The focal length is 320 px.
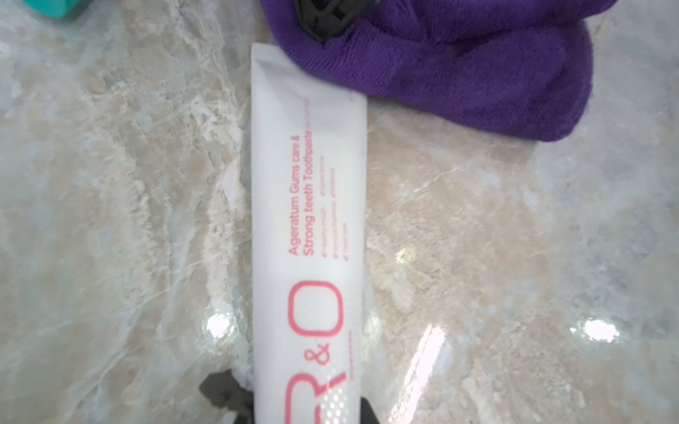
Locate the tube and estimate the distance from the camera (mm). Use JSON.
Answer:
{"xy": [309, 237], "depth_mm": 93}

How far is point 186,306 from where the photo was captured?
99mm

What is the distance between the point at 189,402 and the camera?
0.09 metres

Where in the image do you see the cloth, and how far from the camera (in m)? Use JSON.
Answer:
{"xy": [473, 41], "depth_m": 0.136}

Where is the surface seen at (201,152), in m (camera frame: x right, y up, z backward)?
(-0.053, 0.021, -0.116)

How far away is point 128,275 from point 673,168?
0.24 metres

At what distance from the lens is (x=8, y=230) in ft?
0.31

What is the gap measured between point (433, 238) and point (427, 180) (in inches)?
0.89

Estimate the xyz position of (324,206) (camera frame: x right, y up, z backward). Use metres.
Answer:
(-0.005, 0.001, -0.099)

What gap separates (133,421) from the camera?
0.09 meters

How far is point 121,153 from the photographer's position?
11.0 cm

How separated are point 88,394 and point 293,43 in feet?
0.42

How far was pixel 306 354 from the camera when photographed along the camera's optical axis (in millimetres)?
81

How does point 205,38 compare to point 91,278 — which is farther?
point 205,38

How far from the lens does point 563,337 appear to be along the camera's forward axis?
0.411 ft

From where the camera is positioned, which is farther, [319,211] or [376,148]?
[376,148]

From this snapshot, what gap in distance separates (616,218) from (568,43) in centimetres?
7.2

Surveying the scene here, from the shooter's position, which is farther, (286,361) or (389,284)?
(389,284)

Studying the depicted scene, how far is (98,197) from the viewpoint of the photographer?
10.4 centimetres
